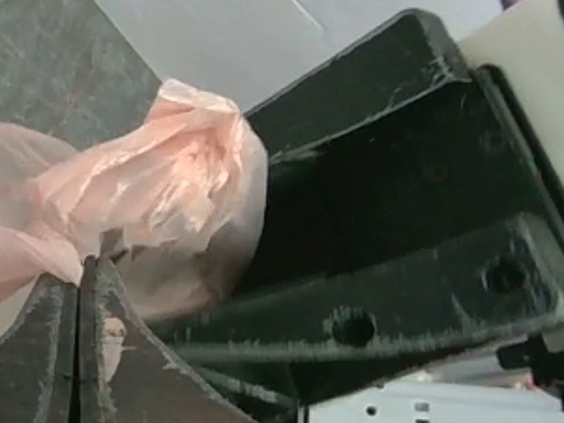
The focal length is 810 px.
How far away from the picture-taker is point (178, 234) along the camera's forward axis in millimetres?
172

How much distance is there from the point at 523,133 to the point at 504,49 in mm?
21

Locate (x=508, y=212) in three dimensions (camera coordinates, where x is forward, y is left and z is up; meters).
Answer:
(0.193, -0.048, 0.000)

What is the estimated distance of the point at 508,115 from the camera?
0.644 ft

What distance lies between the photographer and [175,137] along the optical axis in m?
0.161

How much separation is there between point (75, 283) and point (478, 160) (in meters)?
0.106

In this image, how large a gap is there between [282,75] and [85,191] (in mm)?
610

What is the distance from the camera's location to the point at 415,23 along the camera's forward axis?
196 millimetres

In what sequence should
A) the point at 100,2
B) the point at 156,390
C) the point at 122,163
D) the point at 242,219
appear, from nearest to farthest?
1. the point at 156,390
2. the point at 122,163
3. the point at 242,219
4. the point at 100,2

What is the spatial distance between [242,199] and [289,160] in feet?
0.089

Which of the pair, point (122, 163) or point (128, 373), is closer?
point (128, 373)

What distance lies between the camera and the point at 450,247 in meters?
0.184

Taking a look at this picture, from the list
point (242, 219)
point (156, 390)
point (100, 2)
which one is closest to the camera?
point (156, 390)

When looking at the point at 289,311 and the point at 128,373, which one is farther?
the point at 289,311

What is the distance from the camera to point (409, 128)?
0.203m

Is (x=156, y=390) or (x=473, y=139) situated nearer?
(x=156, y=390)

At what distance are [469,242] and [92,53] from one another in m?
0.561

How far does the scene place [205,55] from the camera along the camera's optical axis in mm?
759

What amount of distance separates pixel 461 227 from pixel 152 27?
0.600m

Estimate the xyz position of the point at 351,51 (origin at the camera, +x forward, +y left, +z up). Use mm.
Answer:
(201, -16, 39)

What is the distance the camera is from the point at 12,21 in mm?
628

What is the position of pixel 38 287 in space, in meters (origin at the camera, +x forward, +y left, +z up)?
(0.118, 0.036, -0.012)

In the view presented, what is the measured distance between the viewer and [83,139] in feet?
2.126
